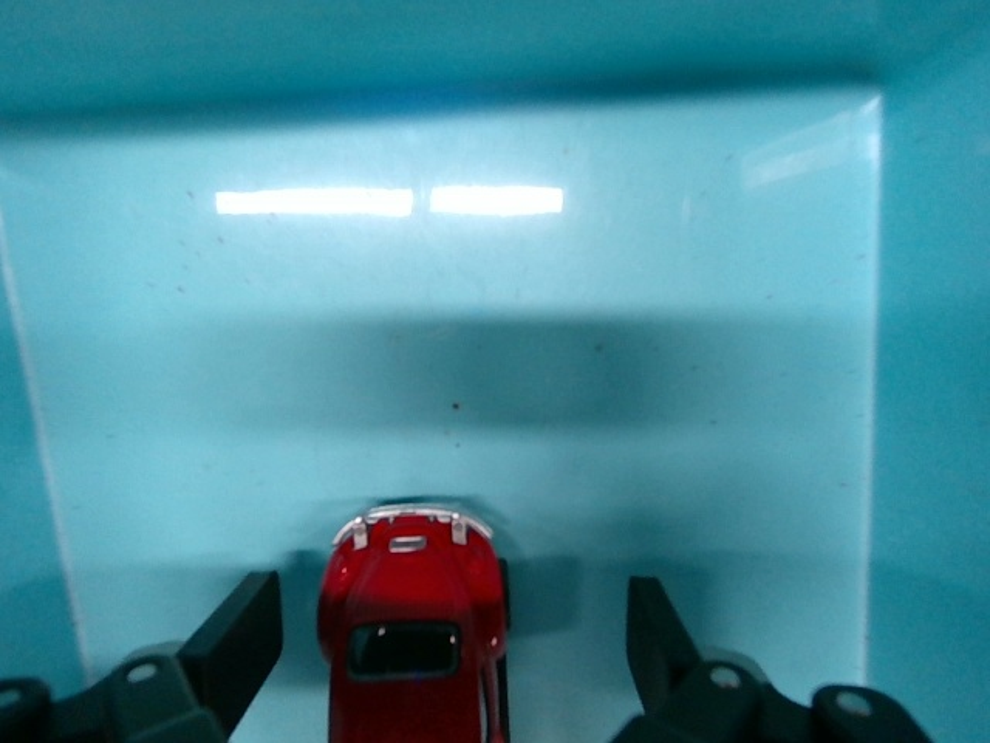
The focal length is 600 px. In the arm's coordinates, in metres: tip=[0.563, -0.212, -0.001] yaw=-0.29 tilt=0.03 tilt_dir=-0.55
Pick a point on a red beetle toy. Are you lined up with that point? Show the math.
Red beetle toy: pixel (413, 627)
Going straight down, the gripper lands at: (459, 591)
Offset right in the image: about -0.009 m
Offset up in the image: about 0.008 m (measured in the arm's xy plane; from this camera angle, the point appears below the landing spot)
Image right, in the arm's axes = (cos(yaw), sin(yaw)) = (cos(-0.29), sin(-0.29)) = (0.958, -0.286)
Image up, in the arm's axes = (-sin(yaw), cos(yaw)) = (0.286, 0.958)
Move = offset right * image right + offset up * image up = -0.009 * (0.958, -0.286) + 0.008 * (0.286, 0.958) = (-0.006, 0.010) m
Goal = tip + move = (0.563, -0.212) + (-0.006, 0.010) = (0.557, -0.202) m
Length of the move = sqrt((-0.006)^2 + 0.010^2) = 0.012 m
Lined up (within 0.02 m)? 0.012 < 0.02, so yes
